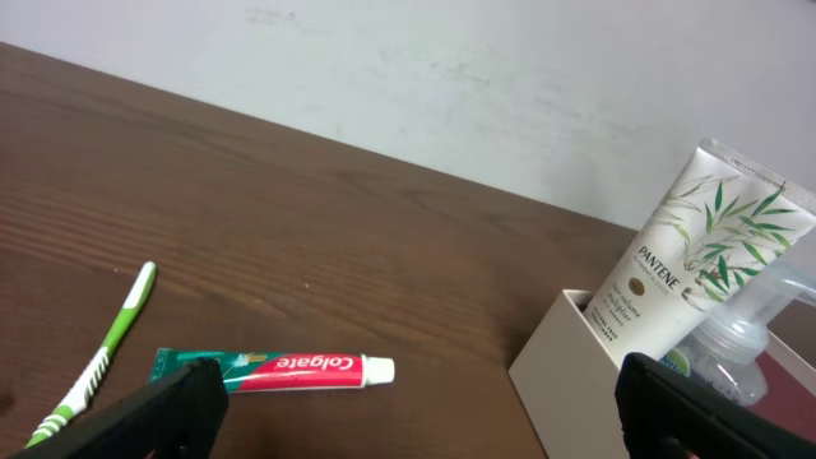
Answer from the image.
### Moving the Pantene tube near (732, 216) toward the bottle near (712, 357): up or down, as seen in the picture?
down

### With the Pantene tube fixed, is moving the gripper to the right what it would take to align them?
yep

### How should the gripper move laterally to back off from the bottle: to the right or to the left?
left

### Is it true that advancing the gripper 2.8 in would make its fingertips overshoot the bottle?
nope

